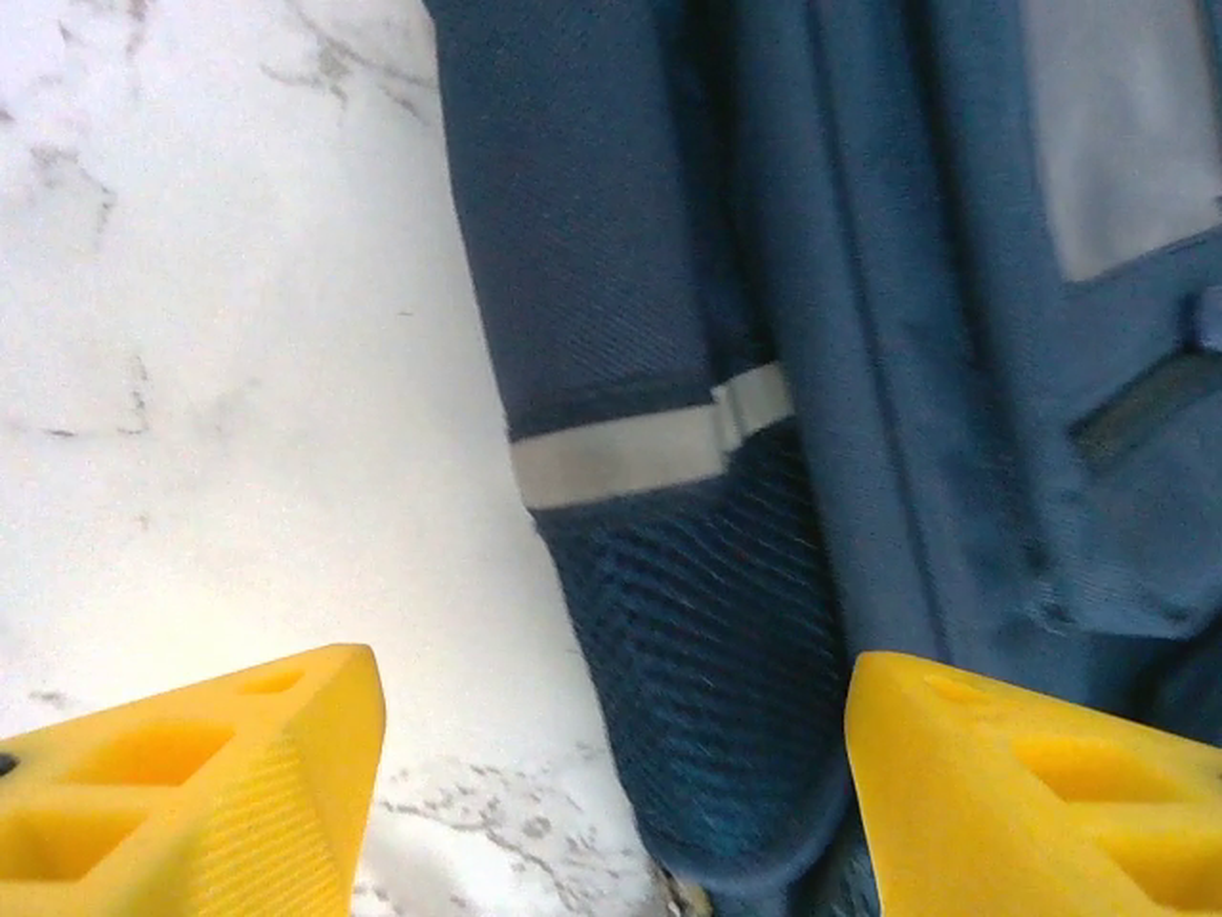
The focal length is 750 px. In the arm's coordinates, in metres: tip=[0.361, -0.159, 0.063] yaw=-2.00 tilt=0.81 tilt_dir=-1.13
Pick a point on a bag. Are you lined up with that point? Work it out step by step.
Bag: pixel (850, 281)
Spot straight below the gripper: (461, 630)
Offset right in the picture: about 0.036 m
Offset up in the picture: about 0.057 m
Picture right, in the arm's axes = (cos(yaw), sin(yaw)) = (cos(-2.00), sin(-2.00)) = (-0.416, -0.909)
Picture up, in the arm's axes = (-sin(yaw), cos(yaw)) = (0.909, -0.416)
Move = offset right * picture right + offset up * picture up = 0.036 * (-0.416, -0.909) + 0.057 * (0.909, -0.416) = (0.037, -0.056) m
New position = tip + move = (0.361, -0.159) + (0.037, -0.056) = (0.398, -0.215) m
Length of the move = sqrt(0.037^2 + (-0.056)^2) = 0.067 m
Lined up (within 0.02 m)? 0.067 >= 0.02, so no
